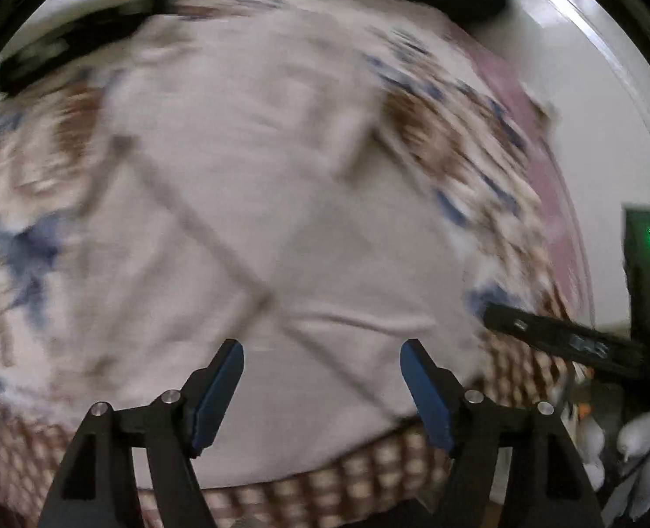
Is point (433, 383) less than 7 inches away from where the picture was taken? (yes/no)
yes
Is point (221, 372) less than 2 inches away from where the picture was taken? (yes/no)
no
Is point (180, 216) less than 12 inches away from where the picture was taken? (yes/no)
yes
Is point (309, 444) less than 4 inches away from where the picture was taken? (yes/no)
no
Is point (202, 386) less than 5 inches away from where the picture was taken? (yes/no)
yes
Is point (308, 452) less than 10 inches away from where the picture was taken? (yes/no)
yes
